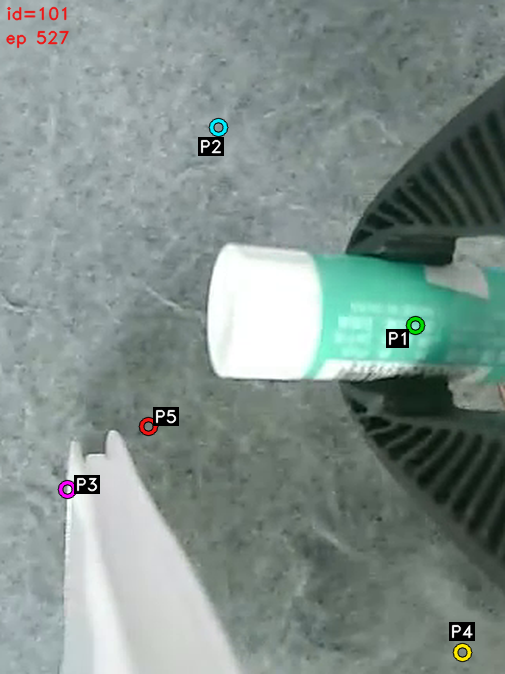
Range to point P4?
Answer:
25.4 centimeters.
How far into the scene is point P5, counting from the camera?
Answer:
27.9 centimeters.
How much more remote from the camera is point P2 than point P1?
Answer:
14.6 centimeters.
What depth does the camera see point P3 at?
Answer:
28.8 centimeters.
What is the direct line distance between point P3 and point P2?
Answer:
15.5 centimeters.
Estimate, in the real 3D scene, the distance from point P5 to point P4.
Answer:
13.7 centimeters.
